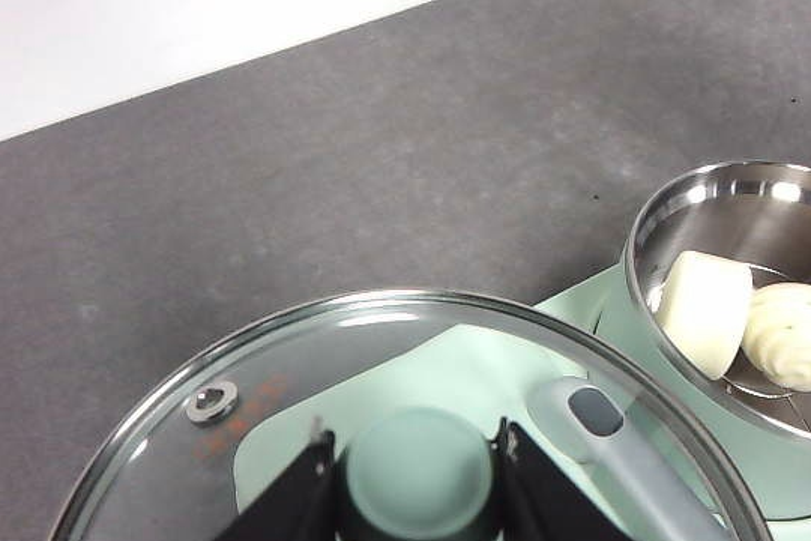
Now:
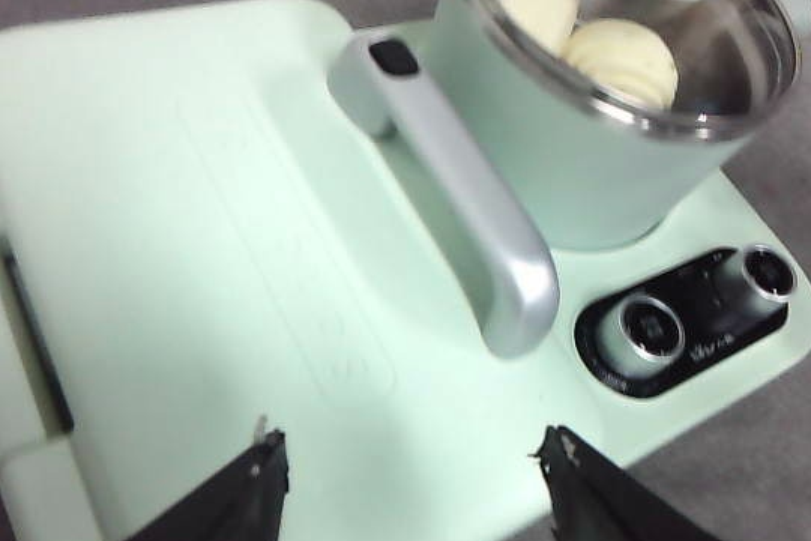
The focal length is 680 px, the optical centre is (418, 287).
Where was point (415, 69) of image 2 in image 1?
[619, 425]
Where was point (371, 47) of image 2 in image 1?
[570, 400]
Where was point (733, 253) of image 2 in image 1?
out of view
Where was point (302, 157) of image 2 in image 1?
hidden
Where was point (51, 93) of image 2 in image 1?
hidden
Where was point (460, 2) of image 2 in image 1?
[644, 330]
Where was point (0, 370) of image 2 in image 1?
out of view
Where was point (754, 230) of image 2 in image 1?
out of view
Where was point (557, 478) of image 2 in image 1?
on the gripper
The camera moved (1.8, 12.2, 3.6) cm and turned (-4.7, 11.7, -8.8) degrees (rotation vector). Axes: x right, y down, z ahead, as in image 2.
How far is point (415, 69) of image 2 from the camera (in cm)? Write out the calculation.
In image 1: (619, 425)
Lens distortion: small
With the camera's turn undone = (619, 425) rotated by (4.7, -11.7, 8.8) degrees = (456, 381)
Disparity in y = 381 − 69 = 312 px
Pixels from centre = 381 − 287 = 94 px
Depth = (focal length × move down − pixels from centre × move ahead) / disparity = (680 × 12.2 − 94 × 3.6) / 312 = (8296 − 338.4) / 312 = 7957.6 / 312 = 25.5 cm
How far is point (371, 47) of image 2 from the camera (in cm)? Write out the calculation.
In image 1: (570, 400)
Lens distortion: small
With the camera's turn undone = (570, 400) rotated by (4.7, -11.7, 8.8) degrees = (414, 352)
Disparity in y = 352 − 47 = 305 px
Pixels from centre = 352 − 287 = 65 px
Depth = (focal length × move down − pixels from centre × move ahead) / disparity = (680 × 12.2 − 65 × 3.6) / 305 = (8296 − 234) / 305 = 8062 / 305 = 26.4 cm
